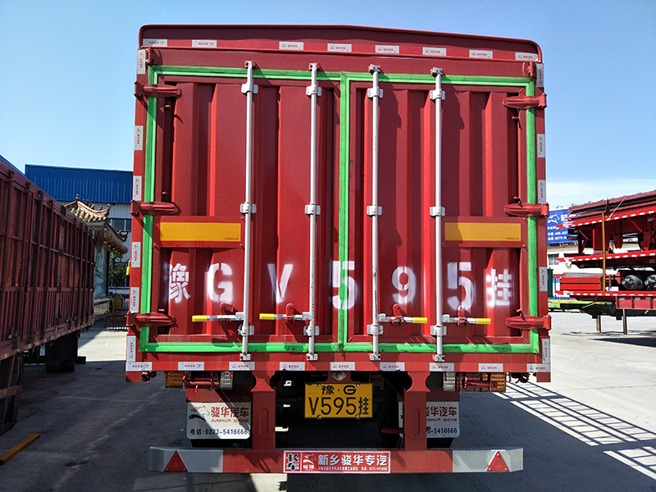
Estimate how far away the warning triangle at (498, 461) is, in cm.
289.0
